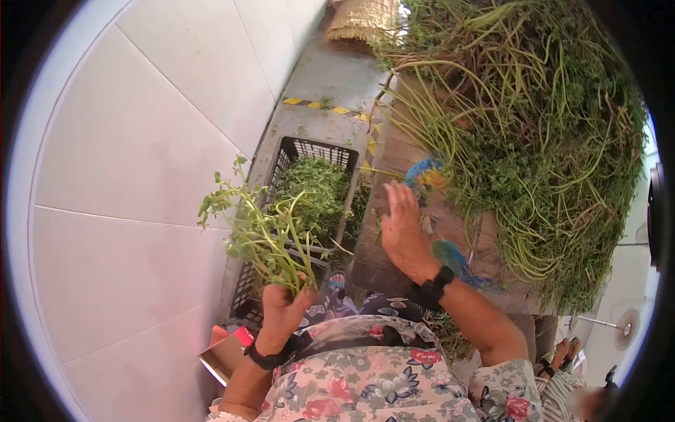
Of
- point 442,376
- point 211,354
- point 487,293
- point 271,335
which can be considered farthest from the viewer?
point 211,354

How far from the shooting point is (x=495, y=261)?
380 mm

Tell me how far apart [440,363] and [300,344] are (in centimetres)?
23.4

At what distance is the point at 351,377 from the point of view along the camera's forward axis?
0.215 m

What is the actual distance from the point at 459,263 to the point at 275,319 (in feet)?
1.145

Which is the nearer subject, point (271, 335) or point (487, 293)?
point (271, 335)

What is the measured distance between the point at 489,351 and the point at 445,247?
0.721ft

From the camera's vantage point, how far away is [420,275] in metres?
0.302

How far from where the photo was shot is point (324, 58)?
1219 millimetres

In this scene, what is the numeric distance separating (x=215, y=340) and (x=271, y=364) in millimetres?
930

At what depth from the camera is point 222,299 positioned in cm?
106.5

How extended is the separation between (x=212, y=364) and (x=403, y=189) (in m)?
1.314

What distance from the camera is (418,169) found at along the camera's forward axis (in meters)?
0.387

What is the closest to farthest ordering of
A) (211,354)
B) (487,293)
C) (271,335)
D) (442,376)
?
(442,376) < (271,335) < (487,293) < (211,354)

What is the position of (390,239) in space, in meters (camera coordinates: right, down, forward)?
(0.084, 0.034, 0.329)

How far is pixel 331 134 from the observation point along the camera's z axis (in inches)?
46.72

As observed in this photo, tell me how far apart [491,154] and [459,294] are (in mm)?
303

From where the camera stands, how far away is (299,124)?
3.849ft

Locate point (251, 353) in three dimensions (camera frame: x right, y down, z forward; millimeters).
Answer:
(-129, 206, 263)

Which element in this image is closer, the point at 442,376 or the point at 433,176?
the point at 442,376

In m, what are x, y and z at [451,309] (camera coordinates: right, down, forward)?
(0.171, 0.136, 0.266)

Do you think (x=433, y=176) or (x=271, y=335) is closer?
(x=271, y=335)

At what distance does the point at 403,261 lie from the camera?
31.7 cm
